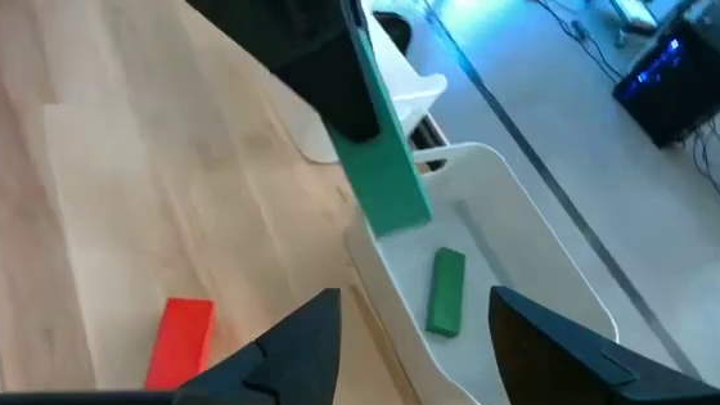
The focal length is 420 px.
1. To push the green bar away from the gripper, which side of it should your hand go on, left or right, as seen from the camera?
Left.
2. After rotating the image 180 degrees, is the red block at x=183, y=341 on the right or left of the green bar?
Right.
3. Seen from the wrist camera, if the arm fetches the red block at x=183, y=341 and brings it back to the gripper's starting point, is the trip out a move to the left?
Yes.
